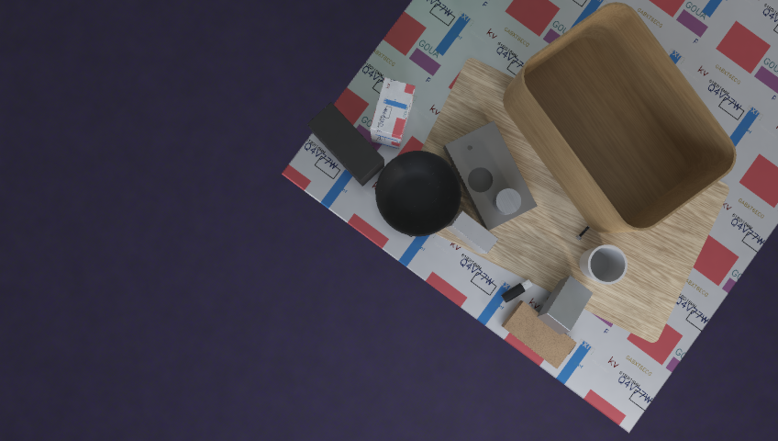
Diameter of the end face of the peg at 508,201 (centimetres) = 3.9
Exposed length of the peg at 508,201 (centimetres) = 3.1
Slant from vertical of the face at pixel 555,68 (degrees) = 90
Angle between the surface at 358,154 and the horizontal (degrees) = 0
